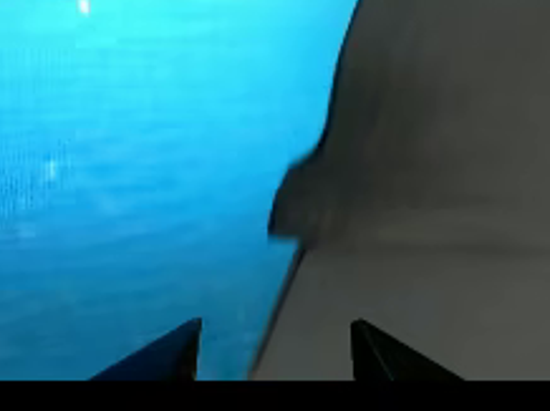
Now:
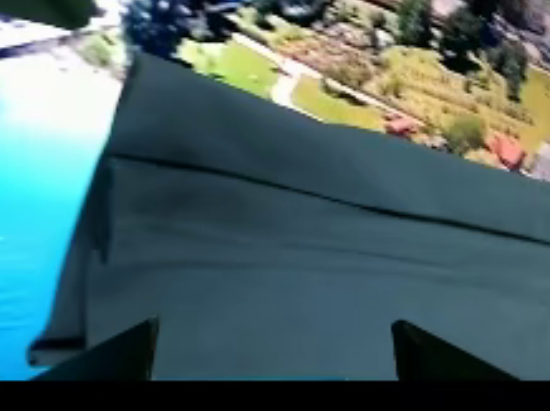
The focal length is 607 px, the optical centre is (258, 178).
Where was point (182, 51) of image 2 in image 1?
out of view
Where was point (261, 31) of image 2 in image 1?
out of view
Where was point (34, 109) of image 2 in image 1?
out of view
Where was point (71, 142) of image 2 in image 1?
out of view
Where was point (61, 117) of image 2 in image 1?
out of view
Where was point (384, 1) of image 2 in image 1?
out of view
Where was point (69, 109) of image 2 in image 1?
out of view
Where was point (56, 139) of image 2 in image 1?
out of view
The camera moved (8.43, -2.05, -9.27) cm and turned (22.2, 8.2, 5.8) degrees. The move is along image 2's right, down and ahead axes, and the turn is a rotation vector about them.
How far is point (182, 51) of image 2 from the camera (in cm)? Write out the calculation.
Match in image 1: out of view, so can't triangulate
Estimated depth ≈ 30.0 cm
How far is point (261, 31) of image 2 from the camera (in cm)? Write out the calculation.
Match in image 1: out of view, so can't triangulate
Estimated depth ≈ 31.9 cm
